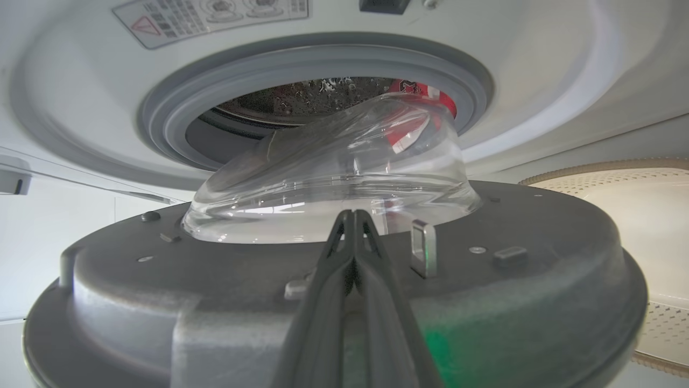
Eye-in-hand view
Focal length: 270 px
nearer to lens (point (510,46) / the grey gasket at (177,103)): point (510,46)
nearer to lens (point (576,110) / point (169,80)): point (169,80)
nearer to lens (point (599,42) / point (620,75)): point (599,42)
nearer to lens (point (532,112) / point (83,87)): point (83,87)
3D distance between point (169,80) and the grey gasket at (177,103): 2.1 centimetres
